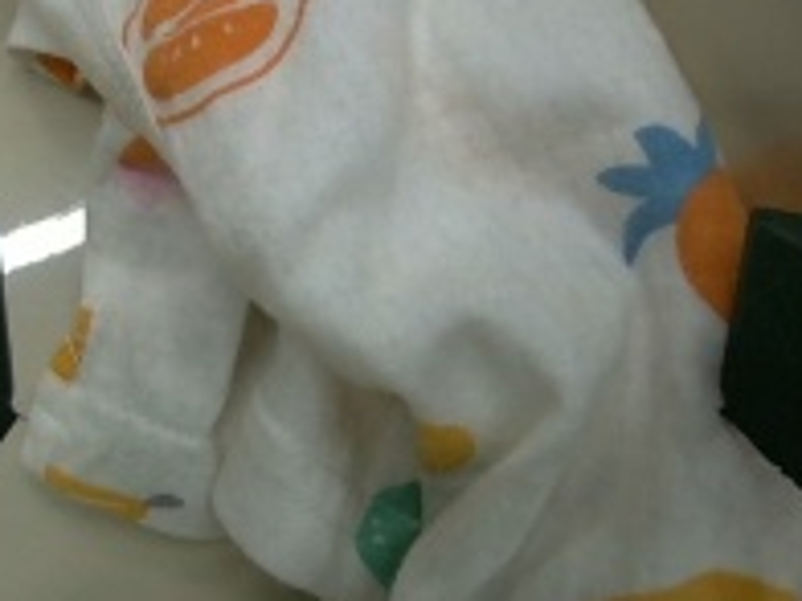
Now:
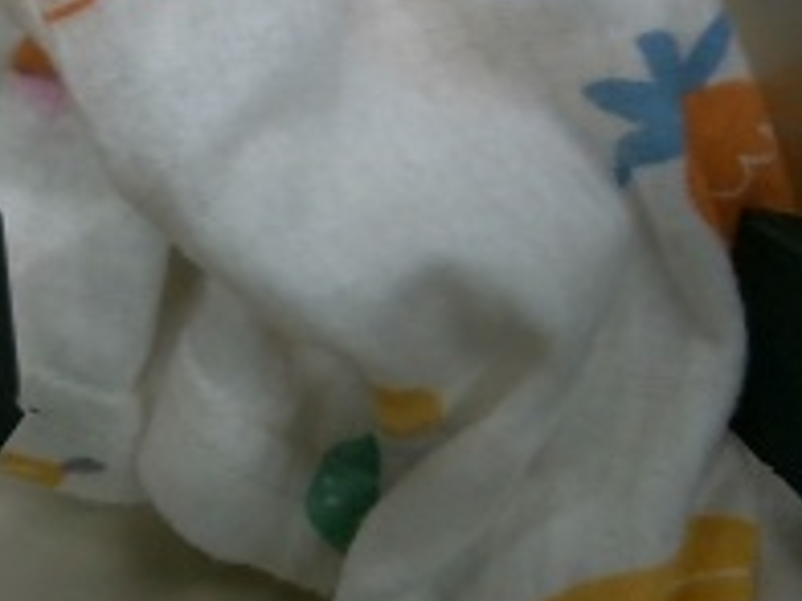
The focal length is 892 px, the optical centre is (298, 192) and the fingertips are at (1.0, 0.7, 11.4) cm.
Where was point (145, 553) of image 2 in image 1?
[221, 586]
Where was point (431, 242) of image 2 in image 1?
[465, 303]
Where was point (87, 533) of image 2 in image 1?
[173, 566]
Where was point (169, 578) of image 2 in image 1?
out of view
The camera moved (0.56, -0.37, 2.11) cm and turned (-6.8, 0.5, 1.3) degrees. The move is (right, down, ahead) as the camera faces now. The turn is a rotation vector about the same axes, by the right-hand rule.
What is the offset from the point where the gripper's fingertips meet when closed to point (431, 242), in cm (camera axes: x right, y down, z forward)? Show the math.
In image 1: (465, 303)
Lens distortion: small
Corrected for the turn = (465, 303) rotated by (6.8, -0.5, -1.3) degrees = (457, 193)
Shift in y = 193 - 242 = -49 px
Pixels from centre = 193 - 192 = 1 px
Depth = (focal length * move down - pixels from centre * move ahead) / shift = (892 * (-0.37) - 1 * 2.11) / (-49) = (-330.04 - 2.11) / (-49) = -332.15 / (-49) = 6.8 cm
Right of the camera = (x - centre x) * depth / focal length = (431 - 298) * 6.8 / 892 = 1.0 cm
Down from the camera = (y - centre y) * depth / focal length = (242 - 192) * 6.8 / 892 = 0.4 cm
Offset = (right, down, depth) - fingertips = (1.0, 0.4, 6.8) - (1.0, 0.7, 11.4) = (0.0, -0.3, -4.6) cm
Between the fingers? maybe
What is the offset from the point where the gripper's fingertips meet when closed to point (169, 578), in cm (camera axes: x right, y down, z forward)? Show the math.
In image 1: out of view, so can't triangulate
Depth by eye: about 13.5 cm
Right of the camera = (x - centre x) * depth / focal length = (169 - 298) * 13.5 / 892 = -2.0 cm
Down from the camera = (y - centre y) * depth / focal length = (578 - 192) * 13.5 / 892 = 5.8 cm
Offset = (right, down, depth) - fingertips = (-2.0, 5.8, 13.5) - (1.0, 0.7, 11.4) = (-3.0, 5.1, 2.1) cm
Between the fingers? no
